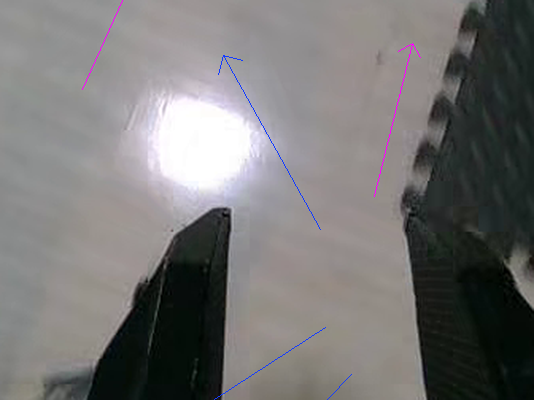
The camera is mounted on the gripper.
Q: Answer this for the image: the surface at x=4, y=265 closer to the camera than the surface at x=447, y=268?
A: no
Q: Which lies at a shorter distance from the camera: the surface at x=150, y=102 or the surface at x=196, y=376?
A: The surface at x=196, y=376, it seems.
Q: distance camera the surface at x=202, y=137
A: I'd say 68.5 cm.
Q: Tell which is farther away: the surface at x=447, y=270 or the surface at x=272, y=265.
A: Probably the surface at x=272, y=265.
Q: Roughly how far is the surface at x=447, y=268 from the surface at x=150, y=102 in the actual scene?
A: Around 62.9 cm, point to point.
